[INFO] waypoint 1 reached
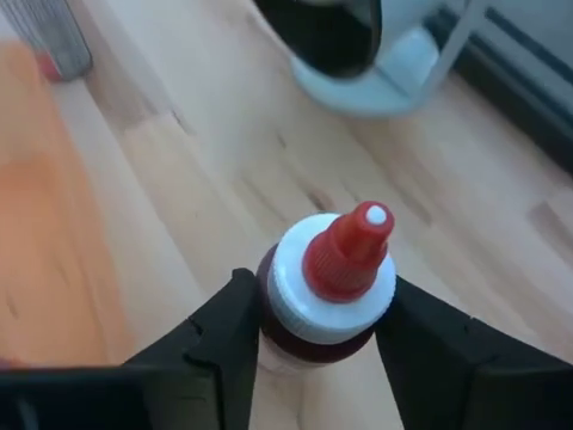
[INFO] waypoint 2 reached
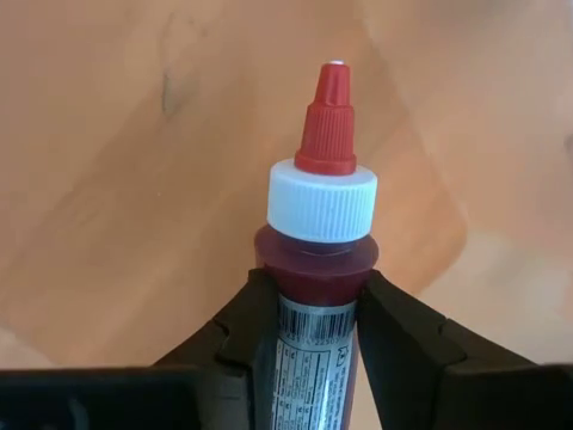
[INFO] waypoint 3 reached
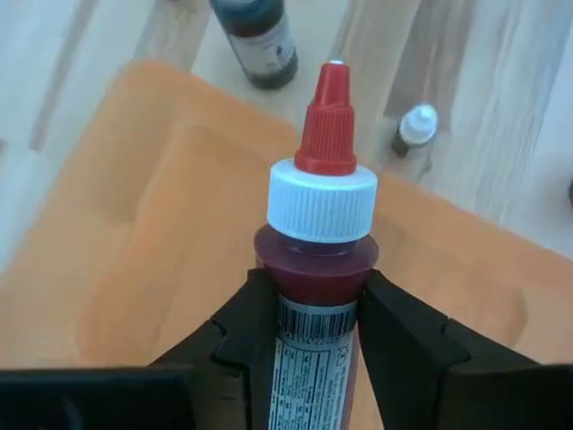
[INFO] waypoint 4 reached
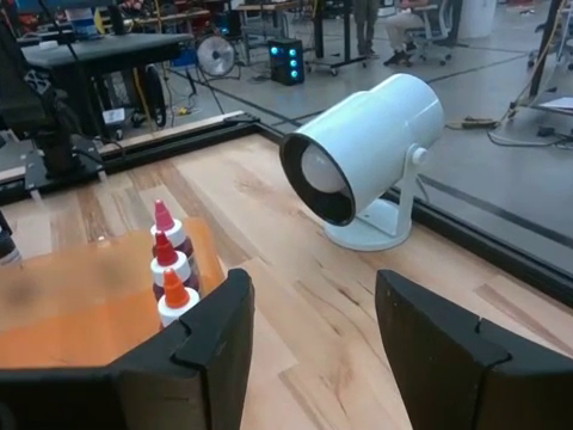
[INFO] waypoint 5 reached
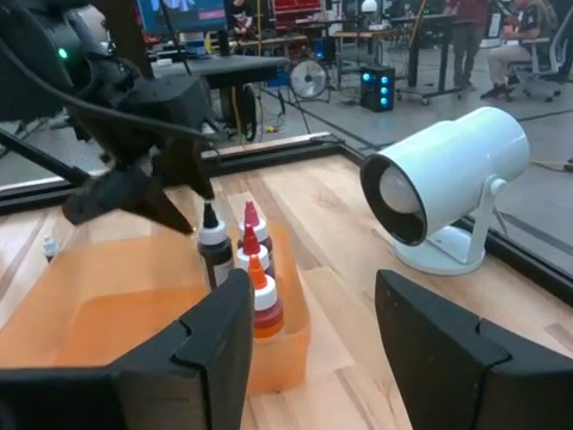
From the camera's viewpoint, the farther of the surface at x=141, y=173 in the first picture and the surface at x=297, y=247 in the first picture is the surface at x=141, y=173 in the first picture.
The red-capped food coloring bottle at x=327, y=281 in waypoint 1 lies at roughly 8.0 centimetres from the camera.
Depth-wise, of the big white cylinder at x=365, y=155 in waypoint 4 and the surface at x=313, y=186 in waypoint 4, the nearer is the big white cylinder at x=365, y=155 in waypoint 4.
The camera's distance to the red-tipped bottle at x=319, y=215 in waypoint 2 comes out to 9.0 centimetres.
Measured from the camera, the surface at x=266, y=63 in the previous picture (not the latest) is 477.2 centimetres away.
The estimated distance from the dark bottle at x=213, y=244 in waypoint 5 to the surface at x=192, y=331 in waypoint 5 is 31.4 centimetres.
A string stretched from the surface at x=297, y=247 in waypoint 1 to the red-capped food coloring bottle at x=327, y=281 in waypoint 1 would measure 1.2 centimetres.
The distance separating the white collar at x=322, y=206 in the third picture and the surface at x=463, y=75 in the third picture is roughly 19.6 centimetres.
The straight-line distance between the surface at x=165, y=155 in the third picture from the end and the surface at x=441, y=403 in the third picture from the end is 23.3 centimetres.
